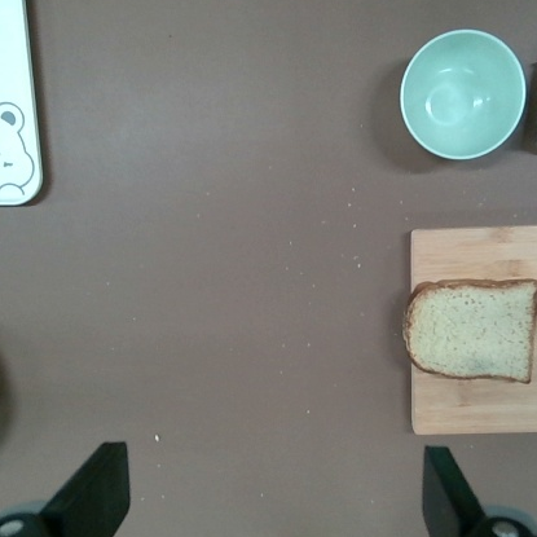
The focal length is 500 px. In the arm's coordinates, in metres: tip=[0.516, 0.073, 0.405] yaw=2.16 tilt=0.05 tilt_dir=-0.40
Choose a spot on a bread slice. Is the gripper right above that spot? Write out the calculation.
Bread slice: pixel (470, 328)
Where the gripper would land: (316, 275)
Offset right in the picture ≈ 0.166 m
Offset up in the picture ≈ -0.053 m
Picture right, in the arm's axes = (cos(yaw), sin(yaw)) = (cos(2.16), sin(2.16)) = (-0.556, 0.831)
Picture up, in the arm's axes = (-sin(yaw), cos(yaw)) = (-0.831, -0.556)
Move = offset right × picture right + offset up × picture up = 0.166 × (-0.556, 0.831) + (-0.053) × (-0.831, -0.556) = (-0.048, 0.167) m
Target = tip + move = (0.516, 0.073) + (-0.048, 0.167) = (0.468, 0.240) m
Distance to move = √((-0.048)² + 0.167²) = 0.174 m
Lined up (within 0.02 m)? 0.174 ≥ 0.02, so no
